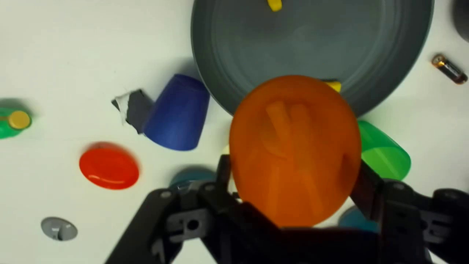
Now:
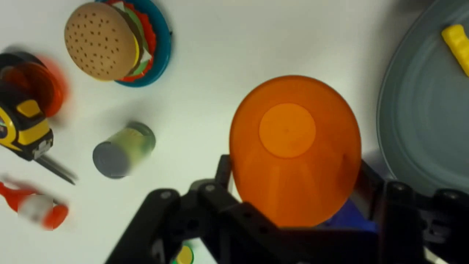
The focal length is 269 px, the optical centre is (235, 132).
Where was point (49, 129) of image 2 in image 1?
out of view
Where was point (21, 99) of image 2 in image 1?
out of view
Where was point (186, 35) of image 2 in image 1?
out of view
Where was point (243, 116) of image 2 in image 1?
moved
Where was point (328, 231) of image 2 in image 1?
on the gripper
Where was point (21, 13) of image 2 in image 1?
out of view
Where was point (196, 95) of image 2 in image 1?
out of view
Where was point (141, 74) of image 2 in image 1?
out of view
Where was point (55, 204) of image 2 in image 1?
out of view
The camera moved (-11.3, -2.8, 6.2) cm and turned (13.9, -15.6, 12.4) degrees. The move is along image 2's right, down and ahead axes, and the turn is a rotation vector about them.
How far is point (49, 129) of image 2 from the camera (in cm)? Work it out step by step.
Same point in image 1: out of view, so can't triangulate
Depth by eye ≈ 32.7 cm
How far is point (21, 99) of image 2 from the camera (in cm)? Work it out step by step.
Same point in image 1: out of view, so can't triangulate
Depth by eye ≈ 29.1 cm
